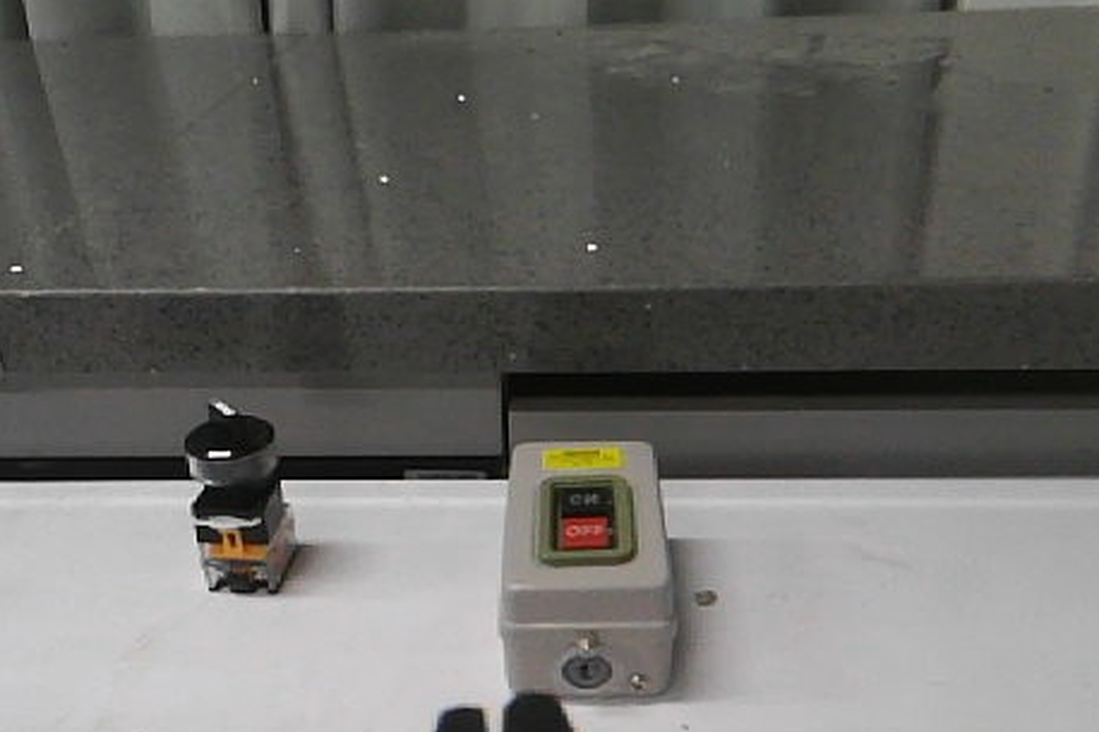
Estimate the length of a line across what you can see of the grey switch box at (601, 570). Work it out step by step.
Actual size ≈ 5.6 cm
Edge pixels: (502, 570), (670, 570)
Apparent size = 670 - 502 = 168 px
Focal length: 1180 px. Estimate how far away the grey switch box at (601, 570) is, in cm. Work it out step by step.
Depth = focal length * actual size / apparent size = 1180 * 5.6 / 168 = 39.3 cm
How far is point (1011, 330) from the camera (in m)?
0.479
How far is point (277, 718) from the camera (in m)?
0.411
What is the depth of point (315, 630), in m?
0.453
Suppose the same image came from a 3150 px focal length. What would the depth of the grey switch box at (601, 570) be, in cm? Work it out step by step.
Depth = focal length * actual size / apparent size = 3150 * 5.6 / 168 = 105.0 cm
